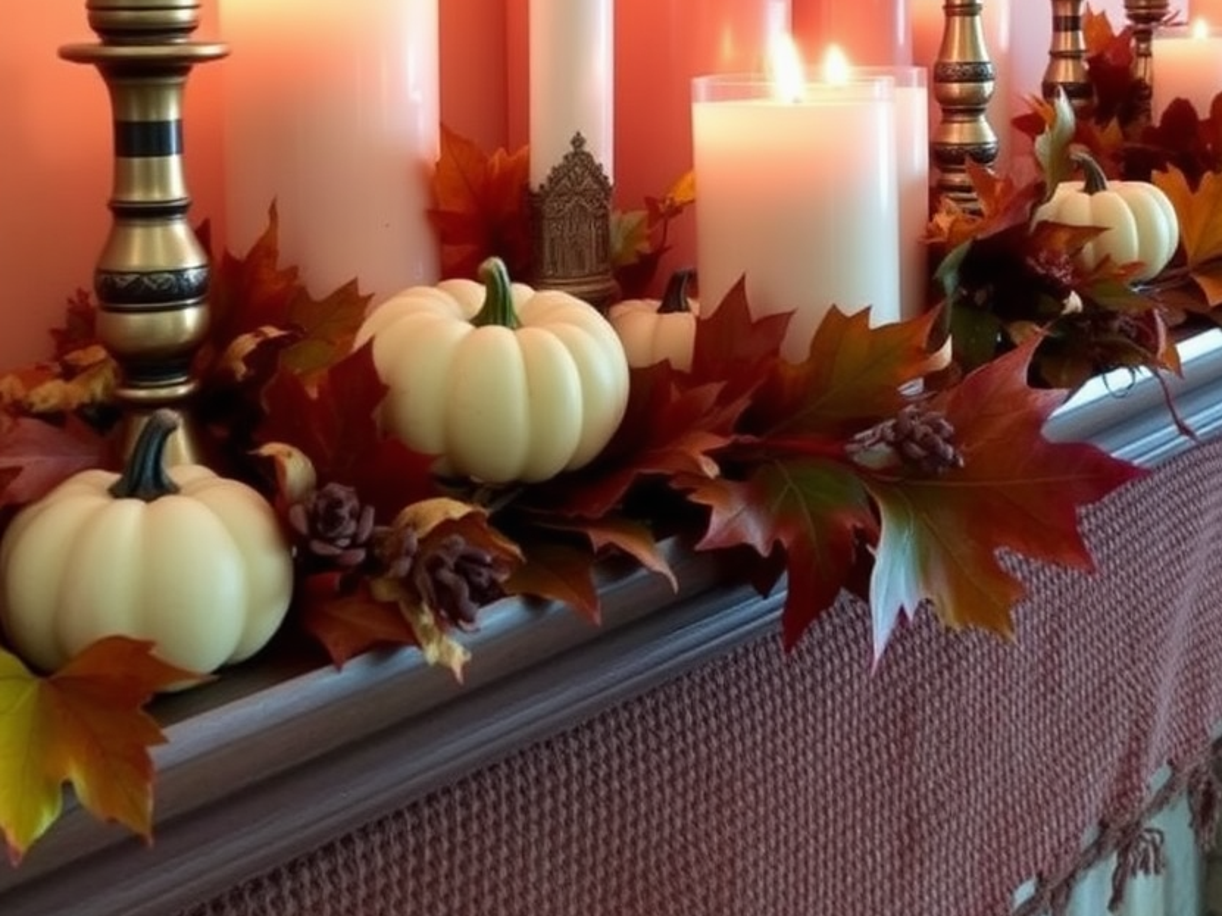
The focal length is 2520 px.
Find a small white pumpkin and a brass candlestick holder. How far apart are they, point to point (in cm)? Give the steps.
Small white pumpkin: pixel (497, 375), depth ≈ 79.4 cm
Brass candlestick holder: pixel (147, 150), depth ≈ 78.7 cm
Offset across the image ≈ 13.0 cm
Depth offset = 79.4 - 78.7 = 0.7 cm
Distance = √(offset across the image² + depth offset²) = √(13.0² + 0.7²) = 13.0 cm
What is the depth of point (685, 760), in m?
0.913
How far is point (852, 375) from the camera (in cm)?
87.0
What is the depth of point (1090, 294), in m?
0.999
